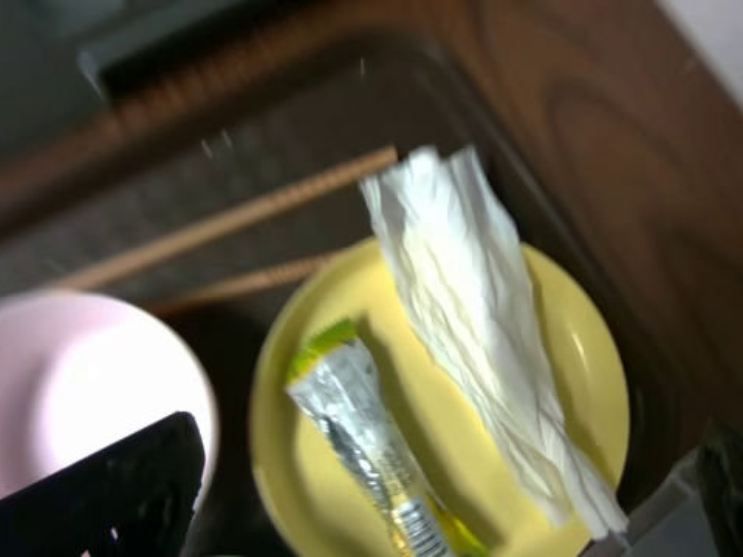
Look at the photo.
<question>Is the plate located at [325, 517] less than 0.1 metres from the gripper's fingertips?</question>
<answer>no</answer>
<question>How far left or right of the fingertips is the white bowl located at [73, 370] (metres)? A rough figure will do.</question>
<answer>0.18 left</answer>
<question>Teleop check — nudging the hand 0.3 metres forward, would it still be short of the white bowl located at [73, 370]?</question>
<answer>no</answer>
